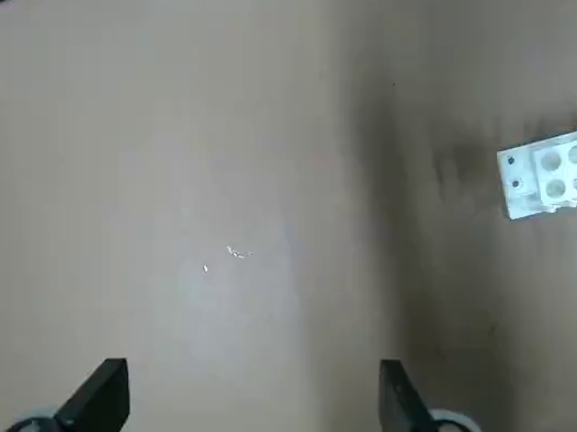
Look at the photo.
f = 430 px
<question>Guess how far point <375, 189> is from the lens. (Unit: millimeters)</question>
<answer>617</answer>
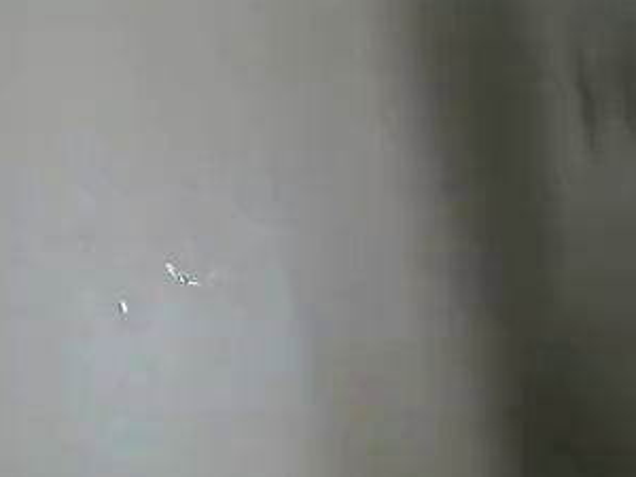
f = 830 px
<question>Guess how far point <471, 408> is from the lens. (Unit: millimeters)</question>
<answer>635</answer>
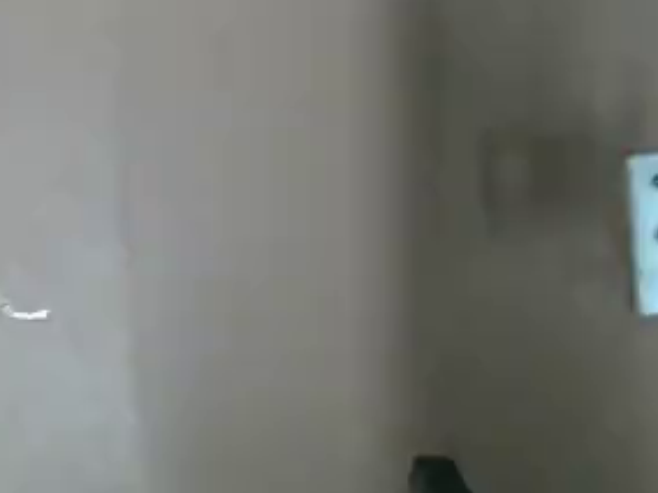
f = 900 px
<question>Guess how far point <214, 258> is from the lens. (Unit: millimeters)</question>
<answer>572</answer>
